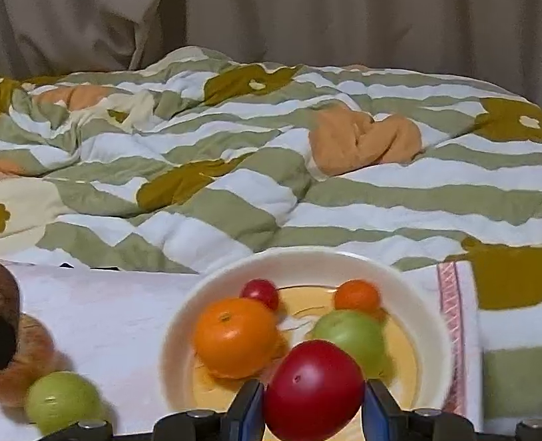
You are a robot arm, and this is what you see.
straight-line distance the surface at (541, 224) to the surface at (254, 342) (cm): 57.1
measured depth of the surface at (254, 342) (cm): 31.5
sensor-to-surface at (319, 334) distance (cm): 30.9
closer to camera (the surface at (453, 309) vs the surface at (465, 120)): surface at (453, 309)
